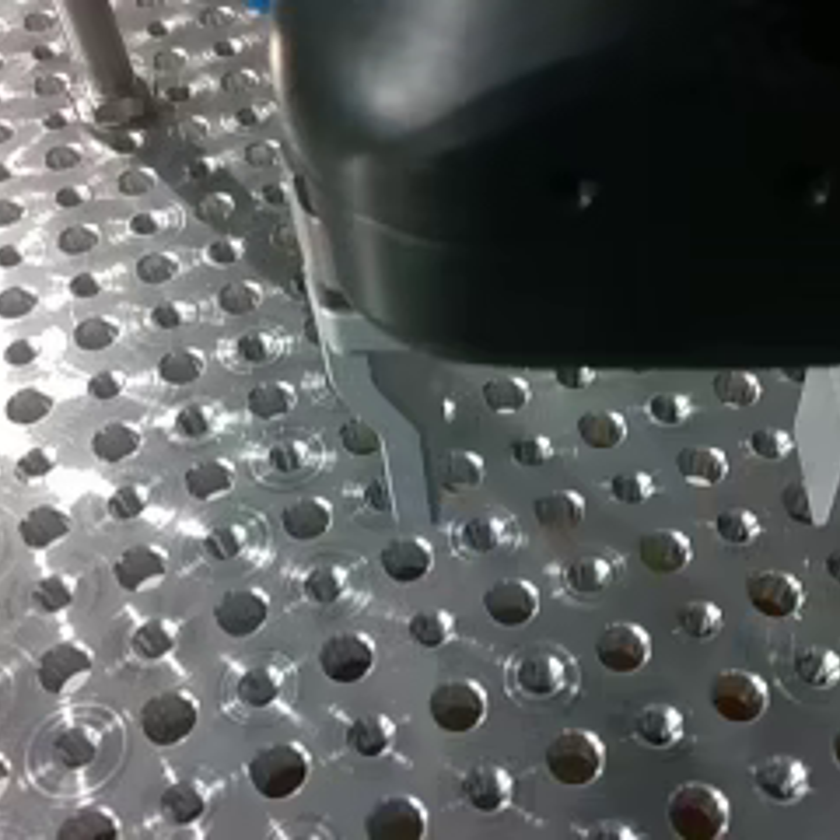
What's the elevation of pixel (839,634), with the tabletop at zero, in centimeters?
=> 0.0
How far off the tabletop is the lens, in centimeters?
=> 16.2
